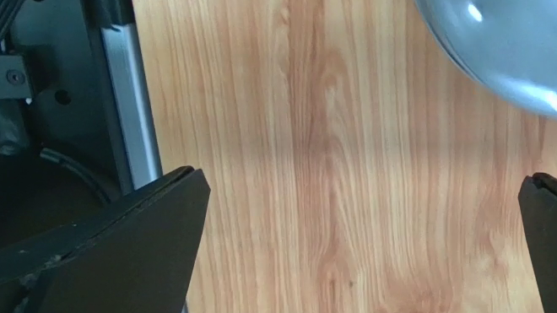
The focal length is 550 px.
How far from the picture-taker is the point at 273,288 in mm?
276

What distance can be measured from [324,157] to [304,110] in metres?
0.024

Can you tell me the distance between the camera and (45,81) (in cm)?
21.9

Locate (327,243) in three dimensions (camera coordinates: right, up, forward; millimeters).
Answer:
(24, -41, 260)

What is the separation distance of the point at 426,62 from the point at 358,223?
8.3cm

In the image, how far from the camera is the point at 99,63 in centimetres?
21.8

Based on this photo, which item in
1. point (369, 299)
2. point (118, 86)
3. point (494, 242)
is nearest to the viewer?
point (118, 86)

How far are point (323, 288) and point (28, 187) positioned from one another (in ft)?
0.454

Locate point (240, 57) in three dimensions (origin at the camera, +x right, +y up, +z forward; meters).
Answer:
(-0.014, 0.040, 0.220)

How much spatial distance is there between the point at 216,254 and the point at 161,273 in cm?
14.5

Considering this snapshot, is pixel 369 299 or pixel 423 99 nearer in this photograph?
pixel 423 99

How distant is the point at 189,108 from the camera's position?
0.233 metres

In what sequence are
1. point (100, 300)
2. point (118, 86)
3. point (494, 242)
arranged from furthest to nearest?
point (494, 242)
point (118, 86)
point (100, 300)

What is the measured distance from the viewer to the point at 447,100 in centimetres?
22.0

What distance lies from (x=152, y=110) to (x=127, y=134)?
15mm

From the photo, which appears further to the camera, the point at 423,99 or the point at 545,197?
the point at 423,99

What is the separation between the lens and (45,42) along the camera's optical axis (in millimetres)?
212

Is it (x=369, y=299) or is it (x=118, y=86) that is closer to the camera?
(x=118, y=86)

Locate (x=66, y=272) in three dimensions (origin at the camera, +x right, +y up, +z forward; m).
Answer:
(-0.031, -0.017, 0.088)

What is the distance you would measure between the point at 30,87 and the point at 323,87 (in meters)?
0.108

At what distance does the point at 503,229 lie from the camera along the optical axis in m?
0.248

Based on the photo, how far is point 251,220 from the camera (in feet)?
0.845

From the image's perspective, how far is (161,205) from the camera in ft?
0.398
